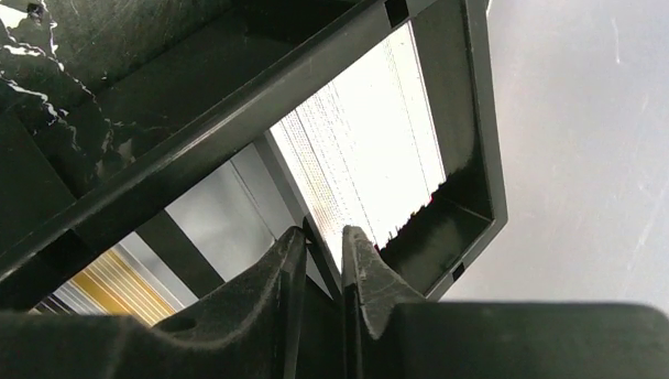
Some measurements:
In this photo, does point (73, 375) lie less than 5.4 centimetres from the point the shot was taken from? True or false?
Answer: true
Estimate the camera's range to point (203, 259). Report lengths in centimeters. Just the number.
Answer: 19
Give me the depth of the white card near (363, 141). Report lengths in centimeters. Just the number.
Answer: 16
Looking at this photo, what's the depth of point (101, 248)? Report lengths in centimeters. Just the number.
Answer: 9
